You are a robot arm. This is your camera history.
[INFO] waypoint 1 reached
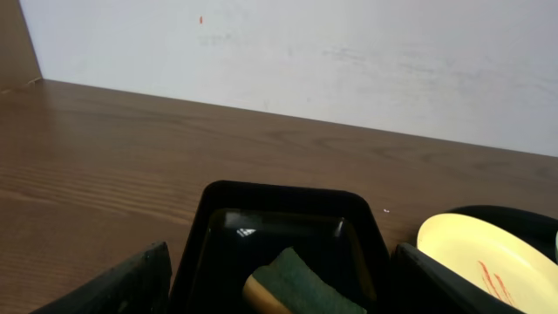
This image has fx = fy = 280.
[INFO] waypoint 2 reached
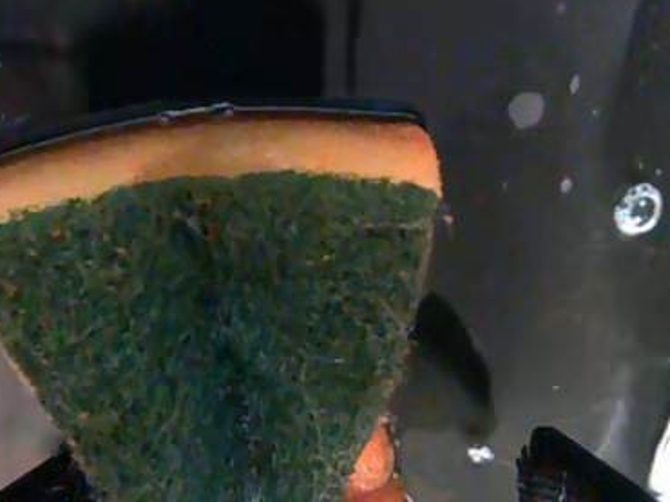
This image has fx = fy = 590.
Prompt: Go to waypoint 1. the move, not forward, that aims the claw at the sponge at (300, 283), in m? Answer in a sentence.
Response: The gripper is lined up with the sponge at (300, 283) once it moves 0.017m right and 0.129m down.

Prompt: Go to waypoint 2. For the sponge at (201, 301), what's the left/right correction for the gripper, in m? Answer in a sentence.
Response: Seen from the wrist camera, the sponge at (201, 301) is offset from the fingertips by 0.012m left.

